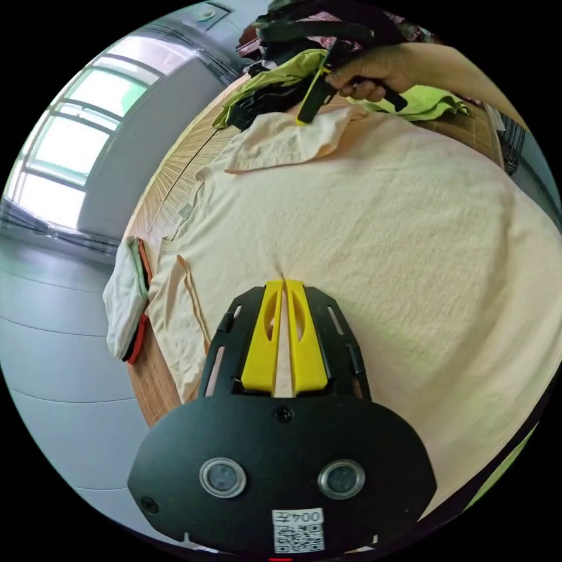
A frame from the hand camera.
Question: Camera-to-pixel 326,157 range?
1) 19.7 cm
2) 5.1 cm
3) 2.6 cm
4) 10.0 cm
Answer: 1) 19.7 cm

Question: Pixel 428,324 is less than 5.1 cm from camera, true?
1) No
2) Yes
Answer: 1) No

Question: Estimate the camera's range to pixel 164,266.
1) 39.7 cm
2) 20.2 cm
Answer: 1) 39.7 cm

